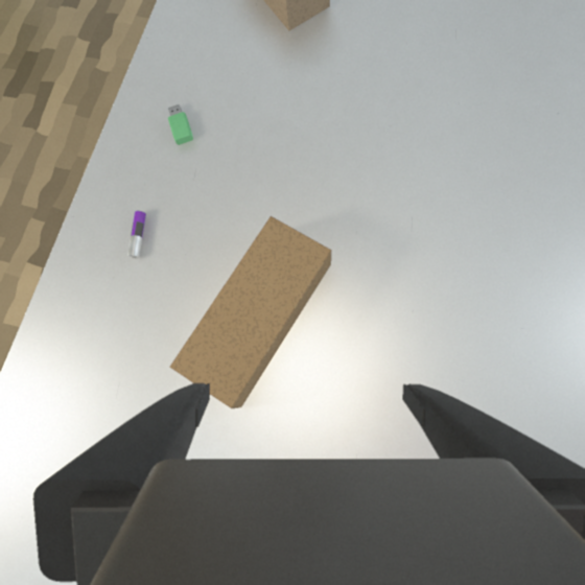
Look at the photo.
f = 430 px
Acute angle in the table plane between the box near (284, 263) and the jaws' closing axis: 58°
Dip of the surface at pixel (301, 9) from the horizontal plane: 90°
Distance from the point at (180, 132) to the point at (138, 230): 107 millimetres
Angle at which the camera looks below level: 76°
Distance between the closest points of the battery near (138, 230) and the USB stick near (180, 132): 78 millimetres
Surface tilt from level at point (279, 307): 0°
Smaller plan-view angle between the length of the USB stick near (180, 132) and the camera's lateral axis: 71°
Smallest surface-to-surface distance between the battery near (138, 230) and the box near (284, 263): 96 millimetres
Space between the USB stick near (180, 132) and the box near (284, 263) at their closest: 131 millimetres
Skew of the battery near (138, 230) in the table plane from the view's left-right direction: 86°
